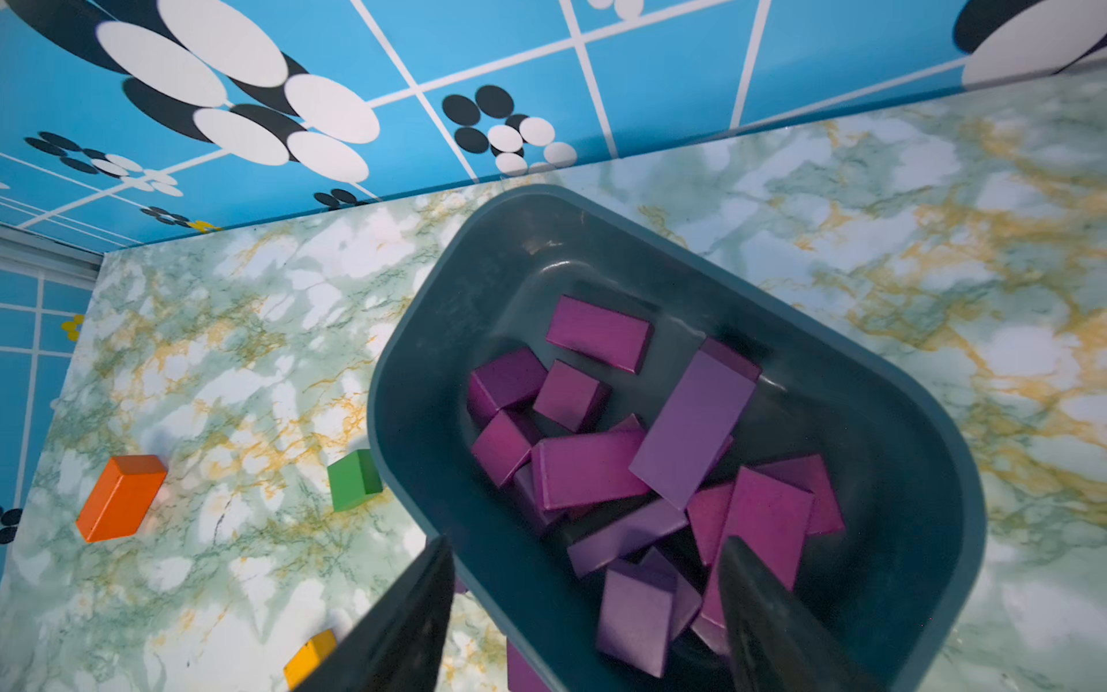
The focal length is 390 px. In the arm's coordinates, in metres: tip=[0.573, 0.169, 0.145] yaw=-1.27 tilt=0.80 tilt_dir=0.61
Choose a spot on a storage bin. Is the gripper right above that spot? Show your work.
Storage bin: pixel (456, 323)
Spot straight below the gripper: (636, 513)
Error right in the image ≈ -0.105 m
Error up in the image ≈ 0.096 m
Image right, in the arm's axes = (cos(yaw), sin(yaw)) = (cos(-1.27), sin(-1.27)) = (0.296, -0.955)
Image up, in the arm's axes = (-sin(yaw), cos(yaw)) = (0.955, 0.296)
Move = error right * image right + error up * image up = -0.105 * (0.296, -0.955) + 0.096 * (0.955, 0.296) = (0.061, 0.129) m
Target = tip + move = (0.573, 0.169) + (0.061, 0.129) = (0.634, 0.298) m
Length of the move = sqrt(0.061^2 + 0.129^2) = 0.143 m
Lined up (within 0.02 m)? 0.143 >= 0.02, so no
